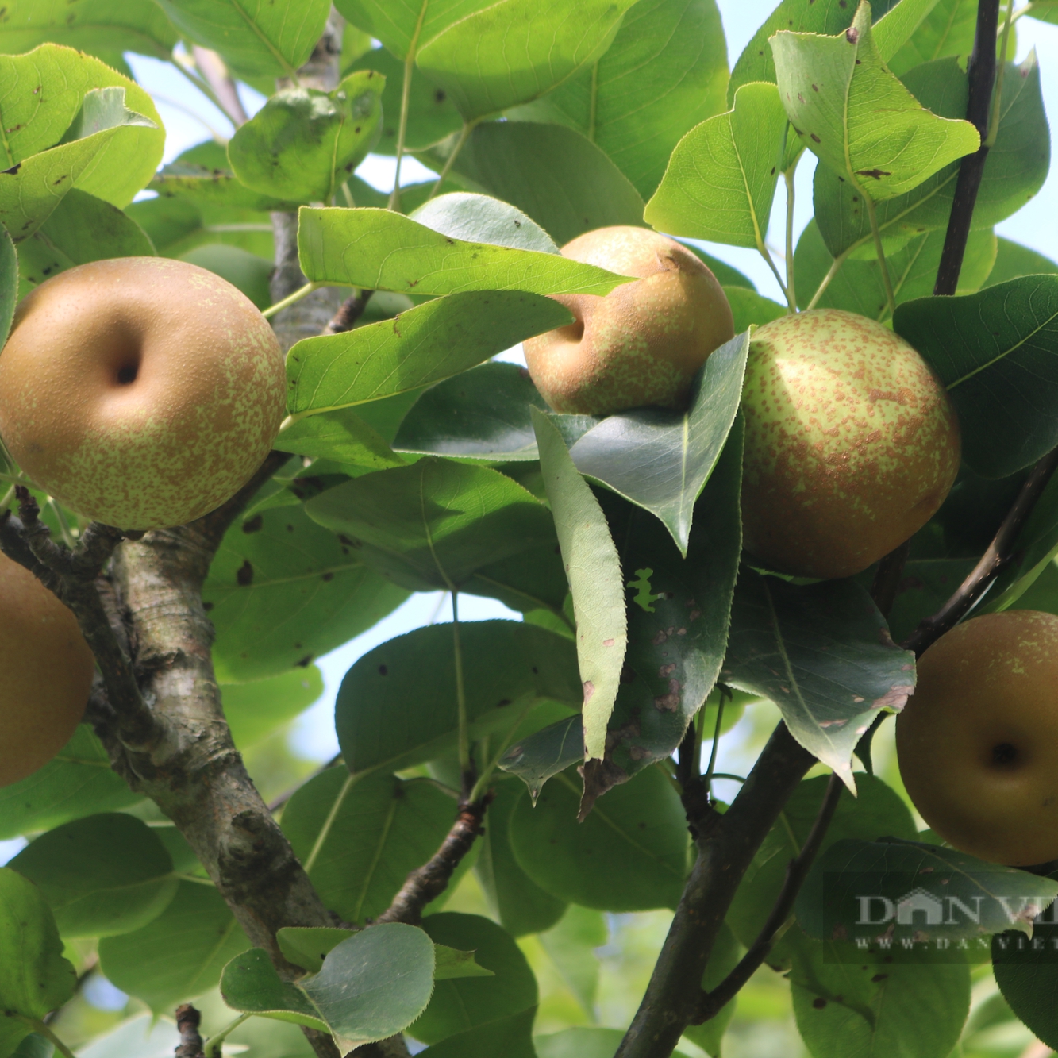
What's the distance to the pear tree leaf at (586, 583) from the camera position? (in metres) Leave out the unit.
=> 0.378
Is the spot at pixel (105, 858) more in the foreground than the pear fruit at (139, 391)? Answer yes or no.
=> no
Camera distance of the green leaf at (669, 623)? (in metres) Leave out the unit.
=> 0.405
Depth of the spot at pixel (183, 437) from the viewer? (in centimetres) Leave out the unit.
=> 38.7
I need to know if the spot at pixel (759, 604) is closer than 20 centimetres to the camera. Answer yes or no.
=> no
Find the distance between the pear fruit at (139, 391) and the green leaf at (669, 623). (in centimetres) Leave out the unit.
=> 15.4
